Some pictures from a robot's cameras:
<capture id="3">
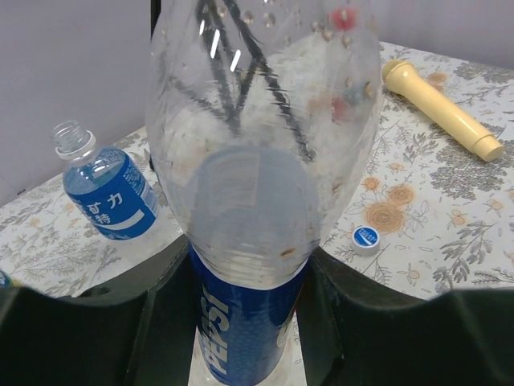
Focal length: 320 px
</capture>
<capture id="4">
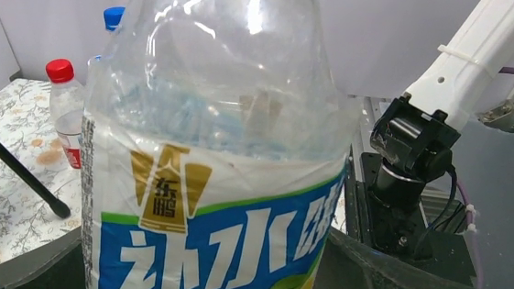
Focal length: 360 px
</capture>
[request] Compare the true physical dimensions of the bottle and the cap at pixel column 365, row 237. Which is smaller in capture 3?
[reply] the cap
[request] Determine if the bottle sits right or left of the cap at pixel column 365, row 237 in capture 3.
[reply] left
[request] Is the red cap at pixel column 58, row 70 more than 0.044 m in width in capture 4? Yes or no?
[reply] no
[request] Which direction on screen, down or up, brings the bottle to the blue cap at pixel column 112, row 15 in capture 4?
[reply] up
